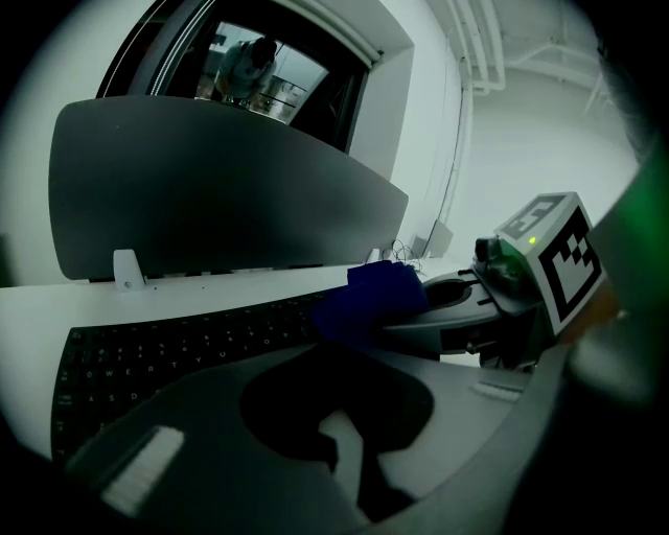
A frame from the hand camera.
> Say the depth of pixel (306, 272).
346 millimeters
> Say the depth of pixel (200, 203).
168 millimeters
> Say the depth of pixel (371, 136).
537 millimeters
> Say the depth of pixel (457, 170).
1078 millimeters
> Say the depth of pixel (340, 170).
289 millimeters
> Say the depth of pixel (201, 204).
170 millimeters
